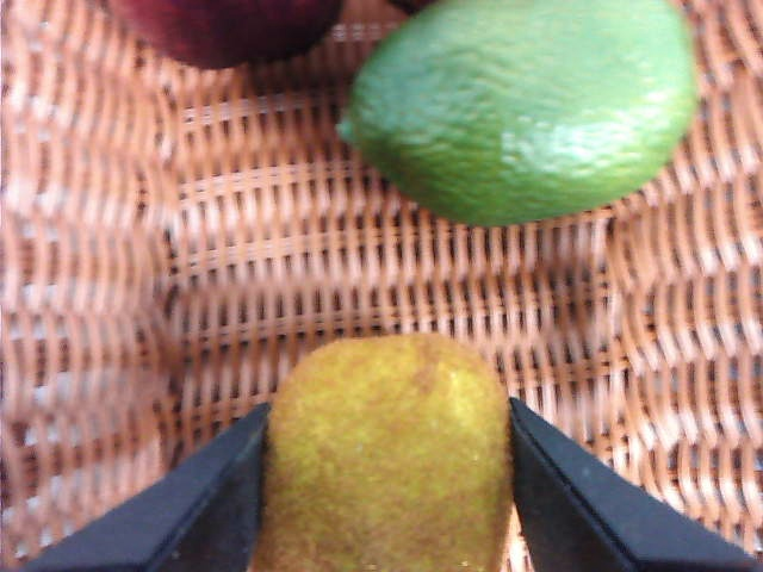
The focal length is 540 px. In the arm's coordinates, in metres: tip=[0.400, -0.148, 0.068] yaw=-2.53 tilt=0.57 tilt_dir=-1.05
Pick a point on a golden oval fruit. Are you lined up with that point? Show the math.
Golden oval fruit: pixel (388, 458)
Where the gripper would land: (394, 416)
Error right in the picture ~ -0.003 m
Error up in the picture ~ -0.006 m
Picture right, in the arm's axes = (cos(yaw), sin(yaw)) = (cos(-2.53), sin(-2.53)) = (-0.819, -0.574)
Picture up, in the arm's axes = (-sin(yaw), cos(yaw)) = (0.574, -0.819)
Move = error right * picture right + error up * picture up = -0.003 * (-0.819, -0.574) + (-0.006) * (0.574, -0.819) = (-0.001, 0.007) m
Target = tip + move = (0.400, -0.148) + (-0.001, 0.007) = (0.399, -0.141) m
Length of the move = sqrt((-0.001)**2 + 0.007**2) = 0.007 m
Lined up (within 0.02 m)? 0.007 < 0.02, so yes
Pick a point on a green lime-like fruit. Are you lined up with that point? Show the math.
Green lime-like fruit: pixel (525, 109)
Where the gripper would land: (394, 416)
Error right in the picture ~ 0.027 m
Error up in the picture ~ 0.064 m
Picture right, in the arm's axes = (cos(yaw), sin(yaw)) = (cos(-2.53), sin(-2.53)) = (-0.819, -0.574)
Picture up, in the arm's axes = (-sin(yaw), cos(yaw)) = (0.574, -0.819)
Move = error right * picture right + error up * picture up = 0.027 * (-0.819, -0.574) + 0.064 * (0.574, -0.819) = (0.015, -0.068) m
Target = tip + move = (0.400, -0.148) + (0.015, -0.068) = (0.415, -0.216) m
Length of the move = sqrt(0.015**2 + (-0.068)**2) = 0.070 m
Lined up (within 0.02 m)? 0.070 >= 0.02, so no
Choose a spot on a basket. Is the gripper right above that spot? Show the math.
Basket: pixel (143, 299)
Where the gripper would land: (394, 416)
Error right in the picture ~ -0.066 m
Error up in the picture ~ 0.030 m
Picture right, in the arm's axes = (cos(yaw), sin(yaw)) = (cos(-2.53), sin(-2.53)) = (-0.819, -0.574)
Picture up, in the arm's axes = (-sin(yaw), cos(yaw)) = (0.574, -0.819)
Move = error right * picture right + error up * picture up = -0.066 * (-0.819, -0.574) + 0.030 * (0.574, -0.819) = (0.071, 0.013) m
Target = tip + move = (0.400, -0.148) + (0.071, 0.013) = (0.471, -0.135) m
Length of the move = sqrt(0.071**2 + 0.013**2) = 0.072 m
Lined up (within 0.02 m)? 0.072 >= 0.02, so no
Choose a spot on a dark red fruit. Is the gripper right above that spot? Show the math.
Dark red fruit: pixel (225, 23)
Where the gripper would land: (394, 416)
Error right in the picture ~ -0.039 m
Error up in the picture ~ 0.090 m
Picture right, in the arm's axes = (cos(yaw), sin(yaw)) = (cos(-2.53), sin(-2.53)) = (-0.819, -0.574)
Picture up, in the arm's axes = (-sin(yaw), cos(yaw)) = (0.574, -0.819)
Move = error right * picture right + error up * picture up = -0.039 * (-0.819, -0.574) + 0.090 * (0.574, -0.819) = (0.084, -0.051) m
Target = tip + move = (0.400, -0.148) + (0.084, -0.051) = (0.484, -0.199) m
Length of the move = sqrt(0.084**2 + (-0.051)**2) = 0.098 m
Lined up (within 0.02 m)? 0.098 >= 0.02, so no
